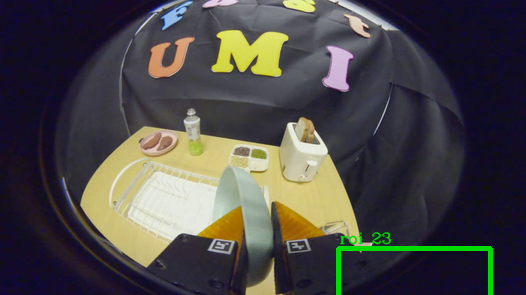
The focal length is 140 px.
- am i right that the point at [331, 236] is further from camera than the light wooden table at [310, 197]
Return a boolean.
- false
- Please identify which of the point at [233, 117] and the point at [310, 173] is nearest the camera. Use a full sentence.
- In the comparison between the point at [233, 117] and the point at [310, 173], the closer to the camera is the point at [310, 173].
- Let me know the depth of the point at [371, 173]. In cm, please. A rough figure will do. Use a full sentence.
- The camera sees the point at [371, 173] at a depth of 64 cm.
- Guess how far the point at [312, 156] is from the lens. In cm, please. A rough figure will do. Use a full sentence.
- From the lens, the point at [312, 156] is about 41 cm away.
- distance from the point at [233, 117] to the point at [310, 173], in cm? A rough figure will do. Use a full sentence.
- The point at [233, 117] and the point at [310, 173] are 48 cm apart.
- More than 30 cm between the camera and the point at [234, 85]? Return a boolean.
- true
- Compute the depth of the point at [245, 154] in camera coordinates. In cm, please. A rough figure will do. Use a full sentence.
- Measured from the camera, the point at [245, 154] is 57 cm away.
